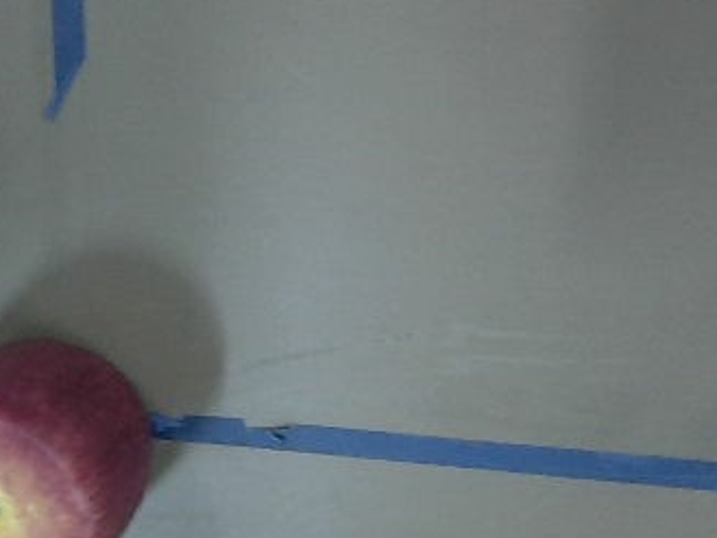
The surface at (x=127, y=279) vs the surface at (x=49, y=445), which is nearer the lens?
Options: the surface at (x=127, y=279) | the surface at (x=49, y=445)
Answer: the surface at (x=49, y=445)
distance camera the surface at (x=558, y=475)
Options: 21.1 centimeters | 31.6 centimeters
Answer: 31.6 centimeters
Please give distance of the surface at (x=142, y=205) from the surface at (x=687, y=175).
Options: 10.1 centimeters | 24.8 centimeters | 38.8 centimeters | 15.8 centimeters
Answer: 15.8 centimeters
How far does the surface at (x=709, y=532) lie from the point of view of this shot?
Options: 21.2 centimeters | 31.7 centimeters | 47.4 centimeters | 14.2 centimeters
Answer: 31.7 centimeters
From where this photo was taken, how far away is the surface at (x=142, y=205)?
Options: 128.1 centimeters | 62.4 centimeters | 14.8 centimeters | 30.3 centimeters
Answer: 30.3 centimeters
